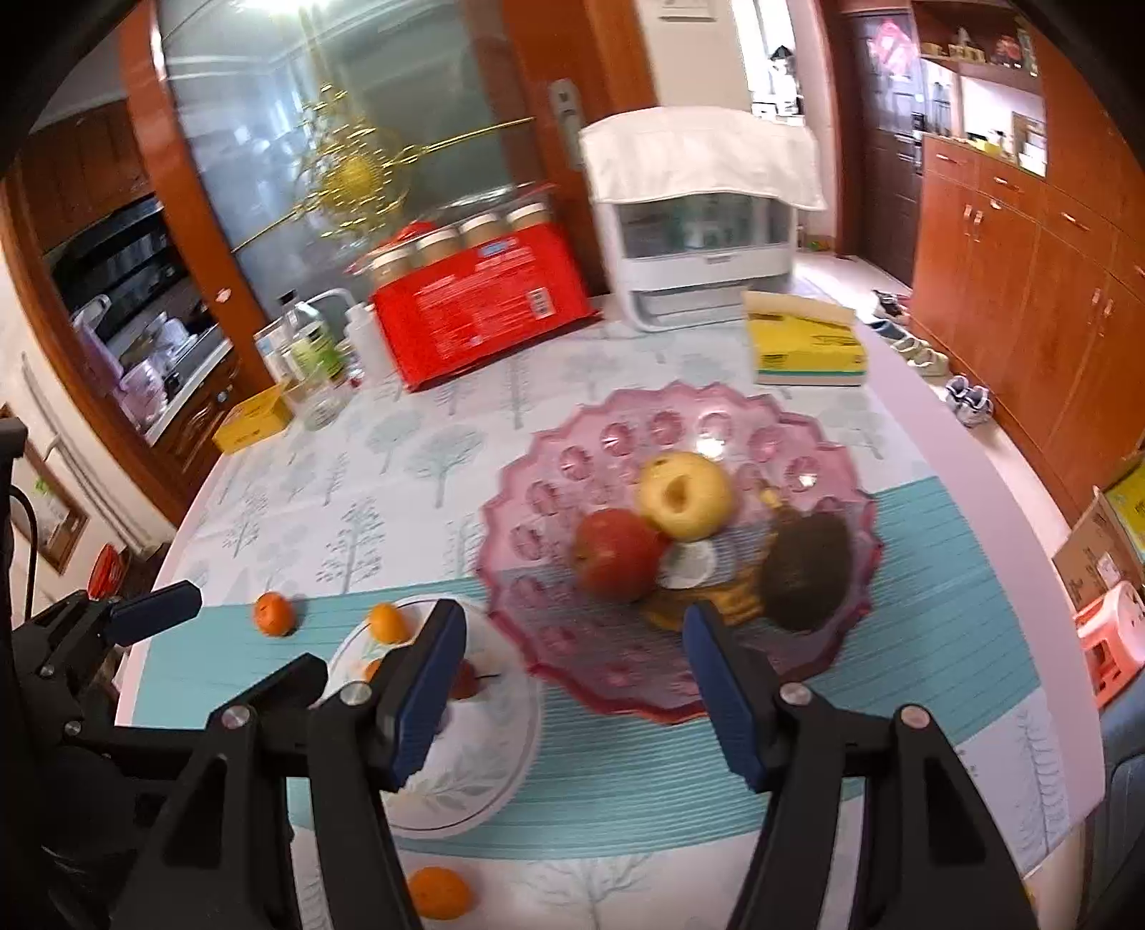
To be in the horizontal centre of the wrist-camera image, the dark avocado would need to be nudged to the left.
Horizontal move in the image needed to bring the yellow pear to the white plate at (471,772): left.
the on-screen vertical direction for getting the white plate at (471,772) to the red apple is up
Camera depth of the dark avocado relative to the yellow pear: closer.
In this photo, the way the dark avocado must go, left or right, to reach the red apple is left.
Toward the yellow pear, the white plate at (471,772) must move in the image in this vertical direction: up.
The way the dark avocado must go, vertically in the frame, to land at the white plate at (471,772) is down.
